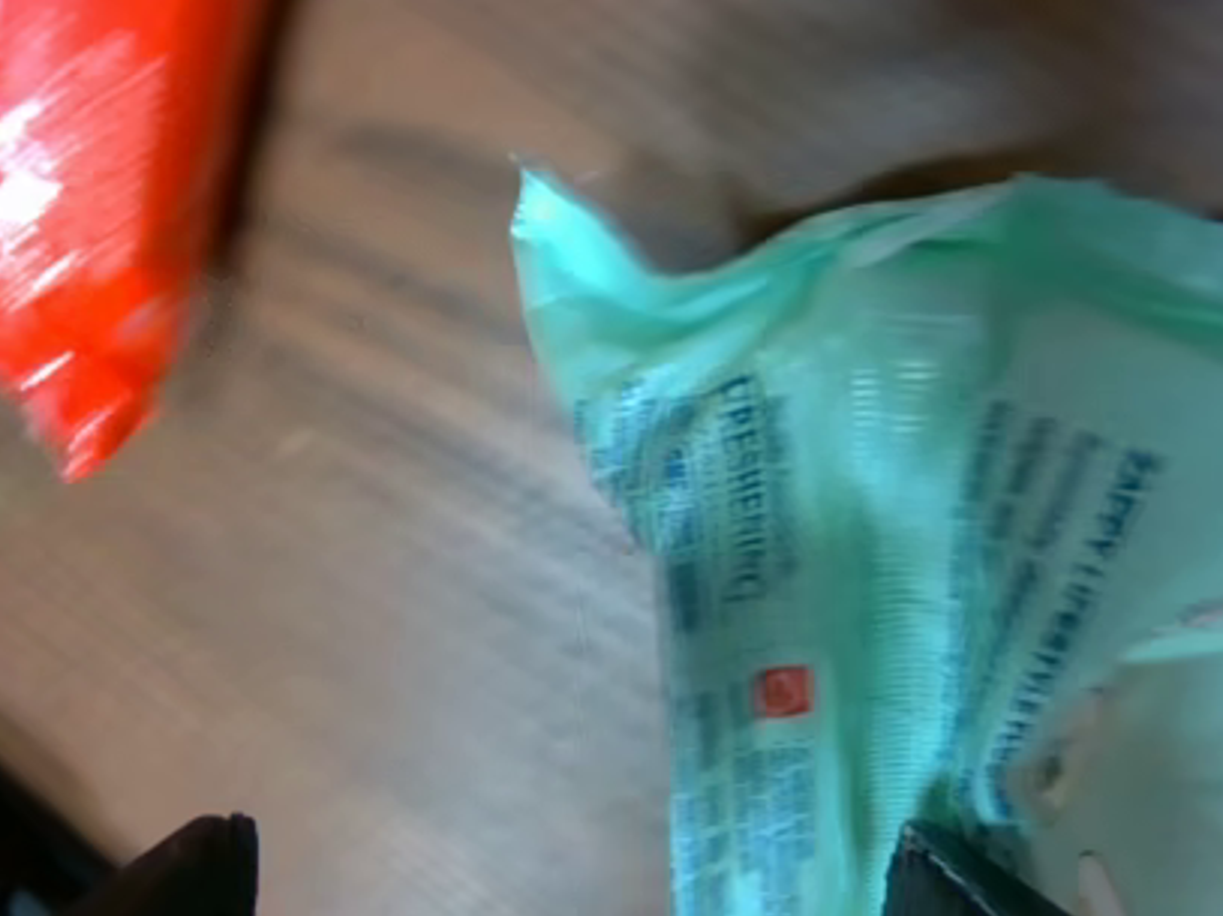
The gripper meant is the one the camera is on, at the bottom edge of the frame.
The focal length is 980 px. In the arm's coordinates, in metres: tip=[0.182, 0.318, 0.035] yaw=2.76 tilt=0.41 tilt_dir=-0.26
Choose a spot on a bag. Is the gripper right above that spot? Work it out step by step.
Bag: pixel (1032, 445)
Where the gripper would land: (698, 631)
Offset right in the picture ≈ 0.032 m
Offset up in the picture ≈ 0.045 m
Picture right, in the arm's axes = (cos(yaw), sin(yaw)) = (cos(2.76), sin(2.76)) = (-0.928, 0.372)
Picture up, in the arm's axes = (-sin(yaw), cos(yaw)) = (-0.372, -0.928)
Move = offset right · picture right + offset up · picture up = 0.032 · (-0.928, 0.372) + 0.045 · (-0.372, -0.928) = (-0.046, -0.030) m
Goal = tip + move = (0.182, 0.318) + (-0.046, -0.030) = (0.136, 0.288) m
Distance to move = √((-0.046)² + (-0.030)²) = 0.055 m
Lined up (within 0.02 m)? 0.055 ≥ 0.02, so no
